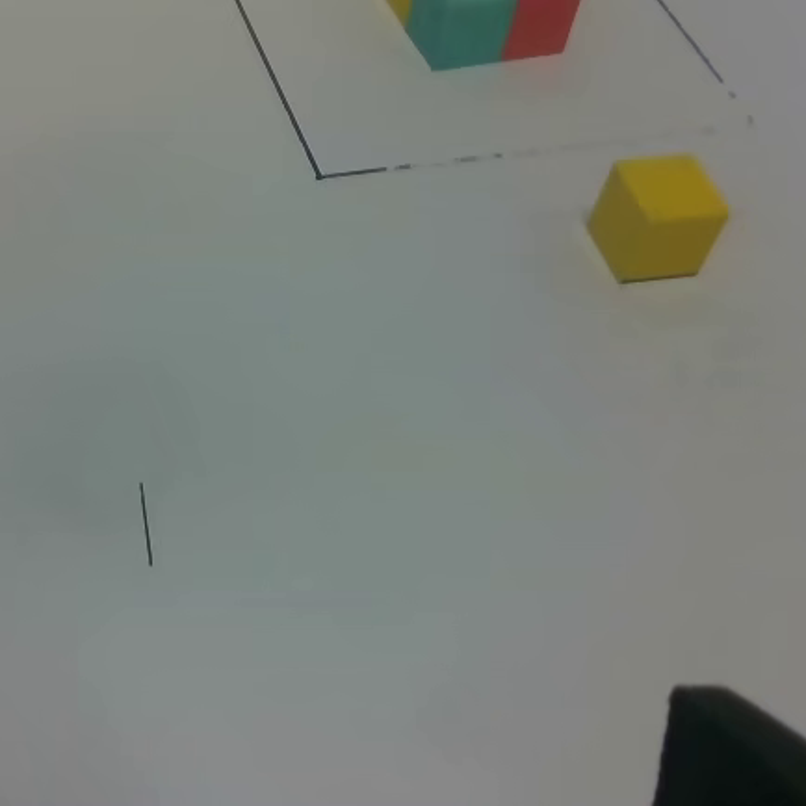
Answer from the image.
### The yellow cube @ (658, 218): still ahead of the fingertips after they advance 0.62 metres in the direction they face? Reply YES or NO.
NO

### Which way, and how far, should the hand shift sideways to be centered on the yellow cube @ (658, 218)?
Approximately 0.167 metres to the right.

